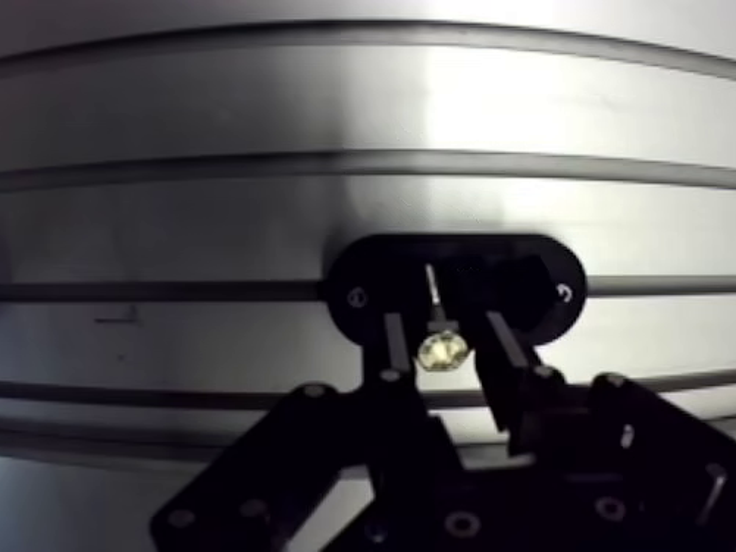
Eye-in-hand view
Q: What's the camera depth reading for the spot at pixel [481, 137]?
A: Roughly 207mm.
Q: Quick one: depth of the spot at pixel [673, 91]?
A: Roughly 204mm.
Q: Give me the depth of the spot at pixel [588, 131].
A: Roughly 208mm.
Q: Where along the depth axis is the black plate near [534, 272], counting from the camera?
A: Roughly 202mm.
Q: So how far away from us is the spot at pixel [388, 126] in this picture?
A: Roughly 204mm.
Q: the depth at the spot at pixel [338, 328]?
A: Roughly 216mm.
